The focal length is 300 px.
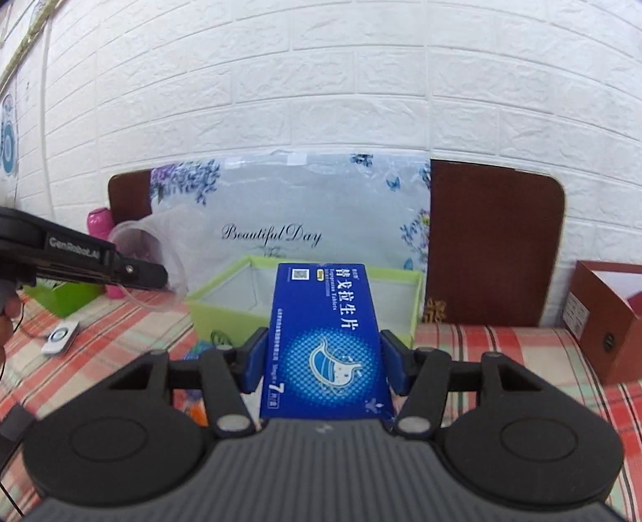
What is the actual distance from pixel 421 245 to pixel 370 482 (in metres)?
0.402

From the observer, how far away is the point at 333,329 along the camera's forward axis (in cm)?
13.3

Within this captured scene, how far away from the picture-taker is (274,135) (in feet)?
1.438

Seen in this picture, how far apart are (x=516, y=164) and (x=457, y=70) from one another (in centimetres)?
15.7

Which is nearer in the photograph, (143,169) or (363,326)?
(363,326)

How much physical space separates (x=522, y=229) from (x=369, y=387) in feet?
1.254

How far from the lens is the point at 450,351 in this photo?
37.6cm

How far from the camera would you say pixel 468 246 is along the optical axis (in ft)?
1.311

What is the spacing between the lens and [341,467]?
0.045 meters

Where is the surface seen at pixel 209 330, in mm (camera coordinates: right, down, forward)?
(-140, 87, 362)

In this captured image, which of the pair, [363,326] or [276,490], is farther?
[363,326]

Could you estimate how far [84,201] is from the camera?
0.611m

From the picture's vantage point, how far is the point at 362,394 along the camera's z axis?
0.108 m

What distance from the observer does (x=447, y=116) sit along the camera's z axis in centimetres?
36.4

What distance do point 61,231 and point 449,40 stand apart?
0.472m

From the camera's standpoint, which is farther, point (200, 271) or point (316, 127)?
point (200, 271)

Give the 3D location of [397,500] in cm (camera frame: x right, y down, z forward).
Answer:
(1.2, 3.8, 3.7)

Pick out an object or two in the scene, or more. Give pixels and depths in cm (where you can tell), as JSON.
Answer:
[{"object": "blue medicine box", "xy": [326, 339], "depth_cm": 12.9}, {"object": "green box", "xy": [223, 305]}, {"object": "open brown box", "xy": [612, 318]}]
